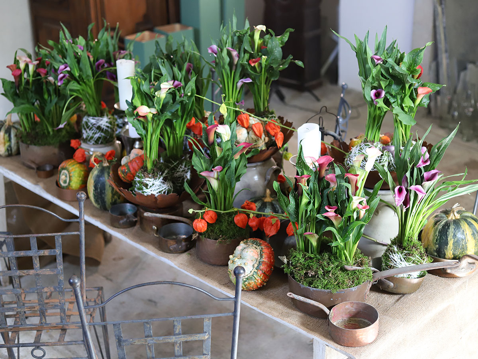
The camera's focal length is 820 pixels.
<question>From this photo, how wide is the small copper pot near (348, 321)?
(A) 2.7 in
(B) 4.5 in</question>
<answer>(B)</answer>
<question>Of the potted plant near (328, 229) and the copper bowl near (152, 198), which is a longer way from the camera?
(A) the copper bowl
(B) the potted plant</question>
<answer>(A)</answer>
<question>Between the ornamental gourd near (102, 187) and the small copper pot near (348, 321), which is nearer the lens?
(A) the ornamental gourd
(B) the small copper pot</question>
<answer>(B)</answer>
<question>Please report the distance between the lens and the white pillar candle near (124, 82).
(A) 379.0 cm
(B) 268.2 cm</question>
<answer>(B)</answer>
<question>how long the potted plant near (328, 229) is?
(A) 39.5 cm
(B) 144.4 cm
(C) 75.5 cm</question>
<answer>(A)</answer>
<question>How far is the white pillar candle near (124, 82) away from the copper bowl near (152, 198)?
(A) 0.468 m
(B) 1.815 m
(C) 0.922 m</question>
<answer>(A)</answer>
